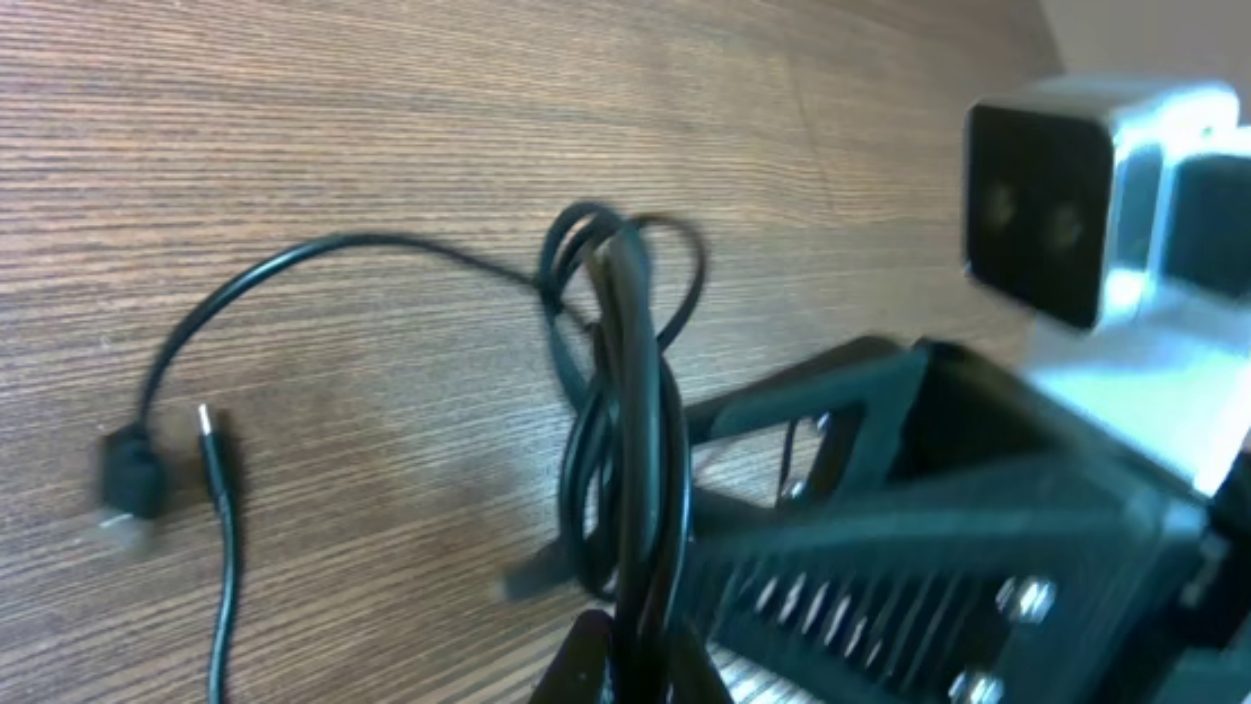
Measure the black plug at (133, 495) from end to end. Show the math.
Actual size ≈ 3.0 cm
Edge pixels: (133, 423), (133, 549)
Size in the image = 549 - 423 = 126 px
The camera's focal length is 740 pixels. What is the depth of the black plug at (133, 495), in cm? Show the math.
Depth = focal length * actual size / size in the image = 740 * 3.0 / 126 = 17.6 cm
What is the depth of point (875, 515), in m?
0.121
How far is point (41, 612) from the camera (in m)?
0.159
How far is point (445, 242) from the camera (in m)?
0.243
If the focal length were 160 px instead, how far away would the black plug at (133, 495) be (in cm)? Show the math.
Depth = focal length * actual size / size in the image = 160 * 3.0 / 126 = 3.8 cm
